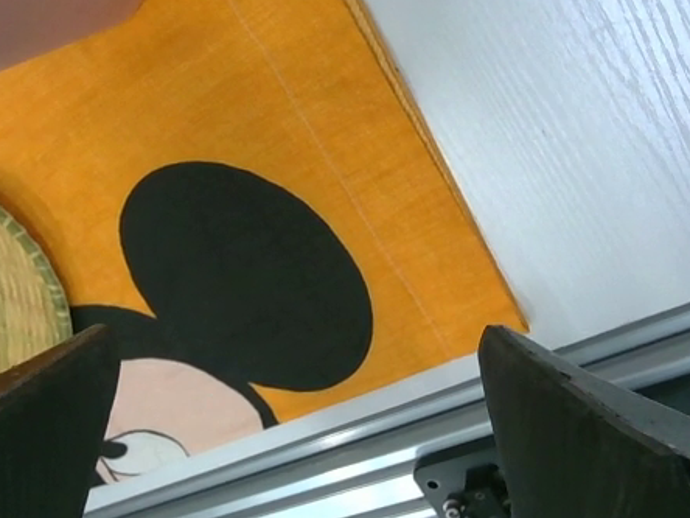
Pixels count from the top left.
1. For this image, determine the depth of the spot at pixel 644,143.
0.279 m
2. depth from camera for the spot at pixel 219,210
0.338 m
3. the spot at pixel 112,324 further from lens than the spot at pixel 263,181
yes
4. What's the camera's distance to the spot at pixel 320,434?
0.397 m
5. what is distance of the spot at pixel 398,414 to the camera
0.378 m
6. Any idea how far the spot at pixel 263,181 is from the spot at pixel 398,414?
0.166 m
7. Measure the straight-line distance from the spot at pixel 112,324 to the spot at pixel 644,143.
0.322 m
